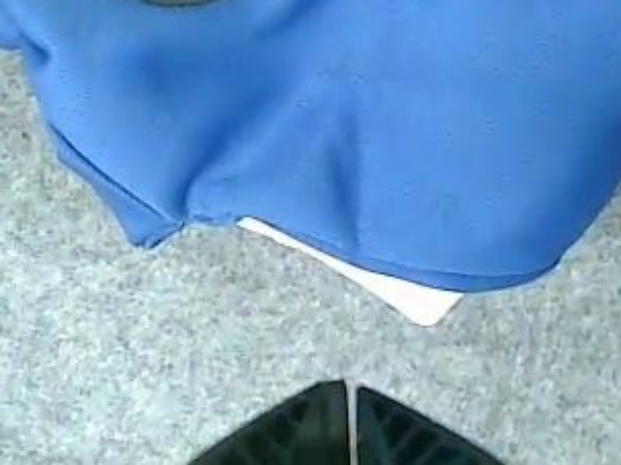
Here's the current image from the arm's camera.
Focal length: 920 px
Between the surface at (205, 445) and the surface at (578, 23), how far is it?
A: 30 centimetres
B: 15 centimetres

B

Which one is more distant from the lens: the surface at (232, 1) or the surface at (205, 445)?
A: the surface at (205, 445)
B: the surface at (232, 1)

A

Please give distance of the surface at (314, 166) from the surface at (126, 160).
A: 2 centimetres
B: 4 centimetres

B

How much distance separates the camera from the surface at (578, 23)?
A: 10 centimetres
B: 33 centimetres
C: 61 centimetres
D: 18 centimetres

D

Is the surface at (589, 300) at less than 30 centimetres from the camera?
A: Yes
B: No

A

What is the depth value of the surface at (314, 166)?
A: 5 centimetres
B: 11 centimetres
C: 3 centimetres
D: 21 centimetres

D

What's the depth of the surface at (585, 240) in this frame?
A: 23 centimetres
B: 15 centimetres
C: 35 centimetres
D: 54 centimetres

A

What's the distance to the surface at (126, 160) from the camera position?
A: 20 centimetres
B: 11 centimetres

A

